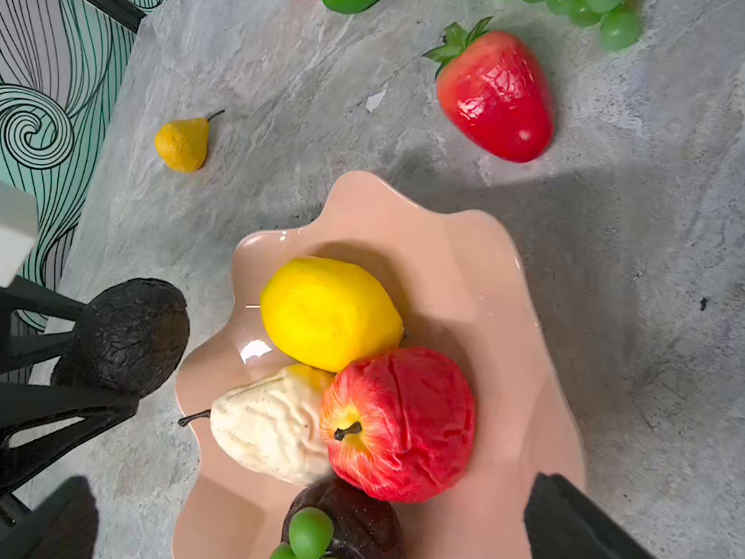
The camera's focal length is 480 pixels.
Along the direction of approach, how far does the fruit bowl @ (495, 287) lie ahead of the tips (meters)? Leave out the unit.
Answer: 0.127
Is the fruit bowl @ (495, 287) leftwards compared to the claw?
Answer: No
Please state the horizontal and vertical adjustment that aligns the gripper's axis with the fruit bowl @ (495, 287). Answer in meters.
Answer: 0.089 right and 0.038 down
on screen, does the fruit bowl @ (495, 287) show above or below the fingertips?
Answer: Above
